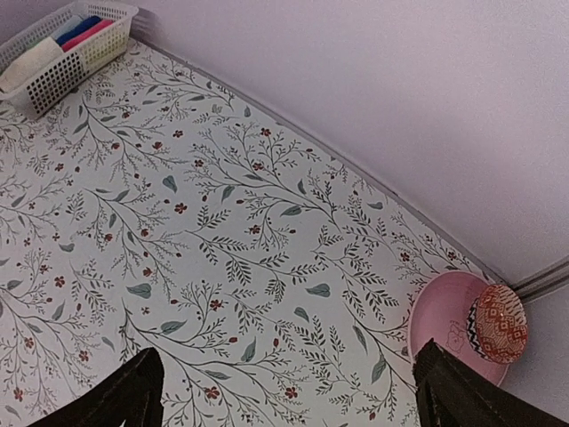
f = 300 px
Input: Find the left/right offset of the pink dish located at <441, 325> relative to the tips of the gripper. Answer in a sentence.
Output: The side offset from the fingertips to the pink dish located at <441, 325> works out to 21.7 centimeters right.
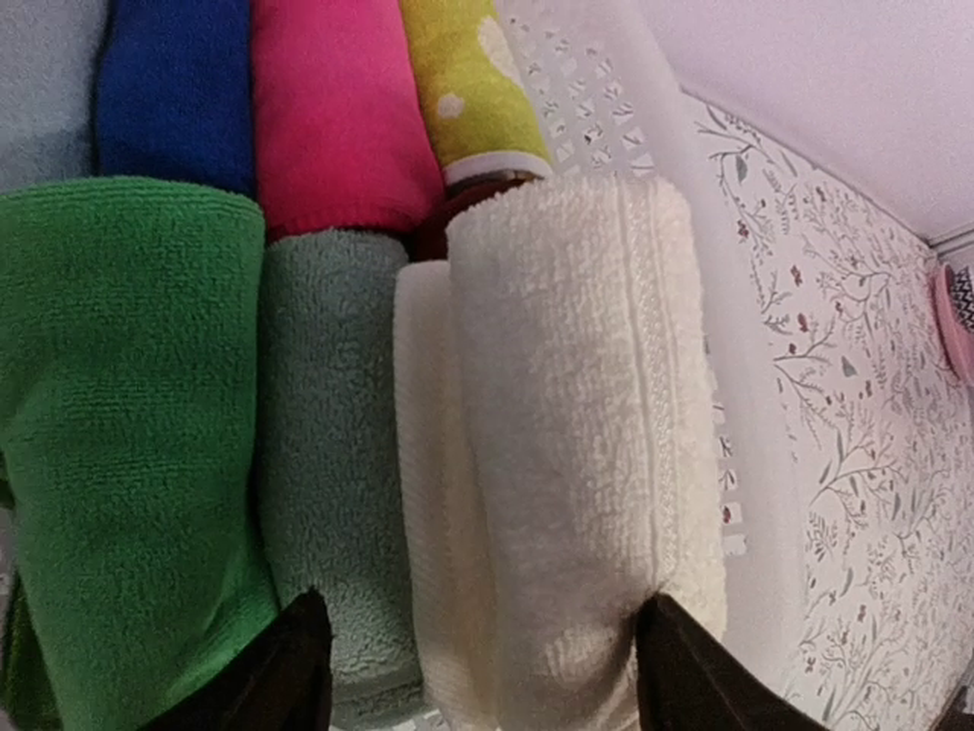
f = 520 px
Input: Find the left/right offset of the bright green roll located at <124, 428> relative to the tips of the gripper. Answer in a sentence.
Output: The side offset from the fingertips to the bright green roll located at <124, 428> works out to 6.8 centimeters left.
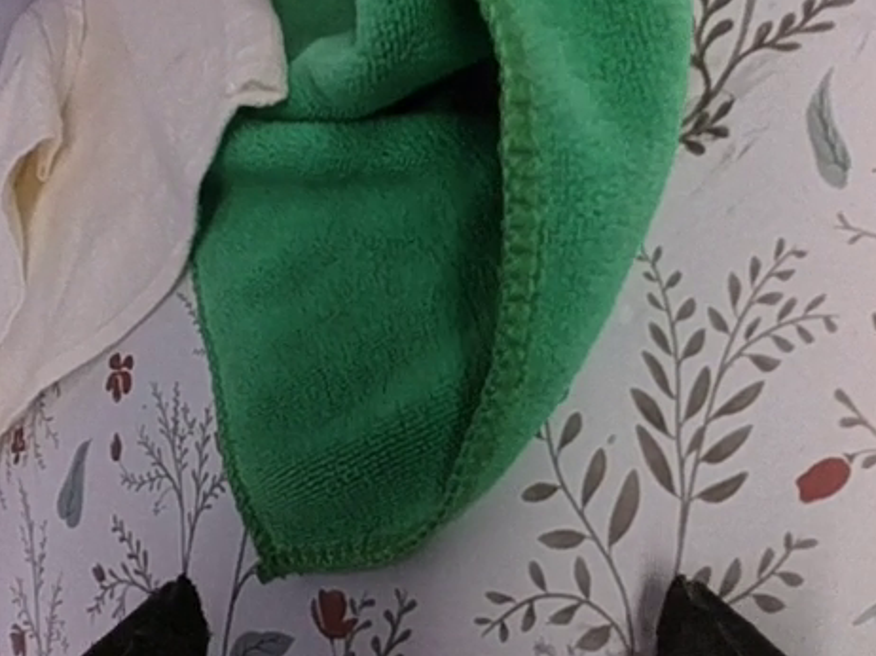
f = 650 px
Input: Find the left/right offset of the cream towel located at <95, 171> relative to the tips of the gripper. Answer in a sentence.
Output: The side offset from the fingertips to the cream towel located at <95, 171> works out to 13.5 centimeters left.
